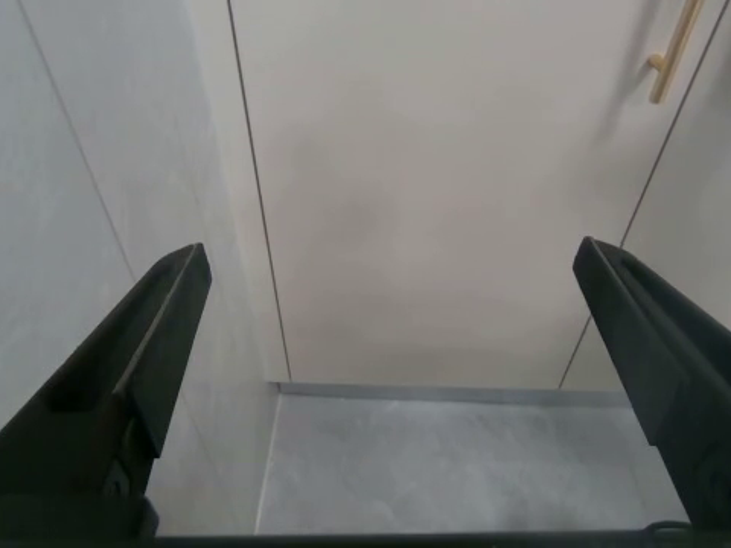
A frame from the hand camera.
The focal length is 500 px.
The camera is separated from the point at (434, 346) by 69.3 centimeters.
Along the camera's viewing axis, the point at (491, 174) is 51.6 centimeters out.
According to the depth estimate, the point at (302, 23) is 42.0 centimeters from the camera.
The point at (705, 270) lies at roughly 59.8 centimeters from the camera.
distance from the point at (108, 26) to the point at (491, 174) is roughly 36.1 centimeters
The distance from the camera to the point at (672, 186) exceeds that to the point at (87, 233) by 22.6 centimeters.
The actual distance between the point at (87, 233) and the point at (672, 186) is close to 54.5 centimeters.
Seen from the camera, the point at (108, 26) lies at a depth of 30.8 centimeters.
